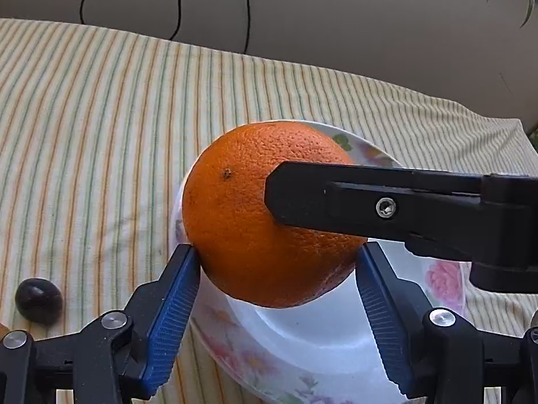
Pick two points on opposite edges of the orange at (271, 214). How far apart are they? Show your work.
True size ≈ 6.8 cm
Endpoints: (255, 123), (287, 306)
Size in pixels = √((287 - 255)² + (306 - 123)²) = 186 px
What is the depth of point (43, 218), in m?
0.162
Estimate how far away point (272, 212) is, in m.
0.108
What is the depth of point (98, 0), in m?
0.371
